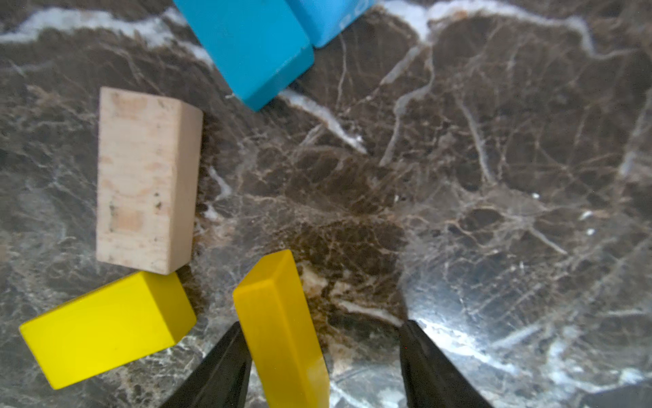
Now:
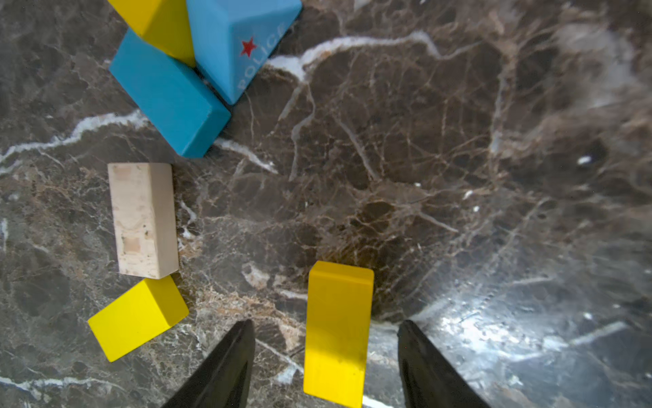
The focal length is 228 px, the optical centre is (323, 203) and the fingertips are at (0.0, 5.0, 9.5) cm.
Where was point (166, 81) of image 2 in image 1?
out of view
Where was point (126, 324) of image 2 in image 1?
[97, 337]
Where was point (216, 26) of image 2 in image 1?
out of view
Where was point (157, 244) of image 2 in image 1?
[173, 224]
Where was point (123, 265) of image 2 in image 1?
[105, 249]
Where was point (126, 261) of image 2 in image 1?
[112, 244]
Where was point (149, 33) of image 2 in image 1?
out of view
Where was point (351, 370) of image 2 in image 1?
out of view
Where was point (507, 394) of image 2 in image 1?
out of view
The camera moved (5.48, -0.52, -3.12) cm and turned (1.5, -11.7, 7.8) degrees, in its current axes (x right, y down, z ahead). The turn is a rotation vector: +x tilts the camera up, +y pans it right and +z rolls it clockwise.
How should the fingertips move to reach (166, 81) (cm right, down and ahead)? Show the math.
Match in image 1: out of view, so can't triangulate
Depth ≈ 10.7 cm
Right of the camera ≈ -7.4 cm
Down from the camera ≈ -5.4 cm
Offset = (right, down, depth) − fingertips = (-7.4, -5.4, 10.7) − (0.0, 5.0, 9.5) = (-7.4, -10.4, 1.2) cm
If I closed now, would that point be between the fingertips? no
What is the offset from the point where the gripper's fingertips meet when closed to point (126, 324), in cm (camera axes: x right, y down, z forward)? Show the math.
Match in image 1: (97, 337)
Lens distortion: small
Without the rotation = (97, 337) rotated by (-1.5, 11.7, -7.8) degrees = (189, 347)
Parallax in x = 189 − 126 = 63 px
Pixels from centre = 189 − 323 = -134 px
Depth = (focal length × move right − pixels from centre × move ahead) / parallax = (228 × 5.48 − (-134) × (-3.12)) / 63 = (1249.44 − 418.08) / 63 = 831.36 / 63 = 13.2 cm
Right of the camera ≈ -11.4 cm
Down from the camera ≈ 6.6 cm
Offset = (right, down, depth) − fingertips = (-11.4, 6.6, 13.2) − (0.0, 5.0, 9.5) = (-11.4, 1.6, 3.7) cm
If I closed now, would that point be between the fingertips? no
